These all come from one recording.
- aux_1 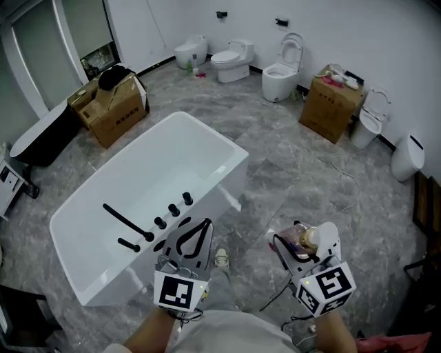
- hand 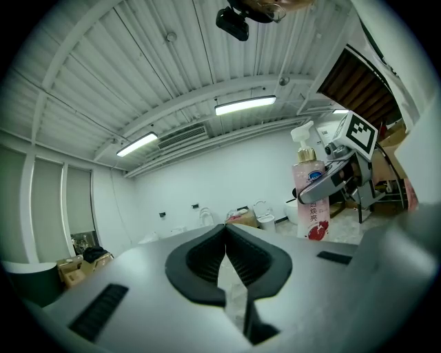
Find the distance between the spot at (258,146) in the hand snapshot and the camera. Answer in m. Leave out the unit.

2.79

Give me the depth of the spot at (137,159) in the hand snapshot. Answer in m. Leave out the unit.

2.72

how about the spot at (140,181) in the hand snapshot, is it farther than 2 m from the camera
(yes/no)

yes

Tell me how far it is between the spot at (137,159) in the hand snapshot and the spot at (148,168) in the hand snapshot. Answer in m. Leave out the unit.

0.49

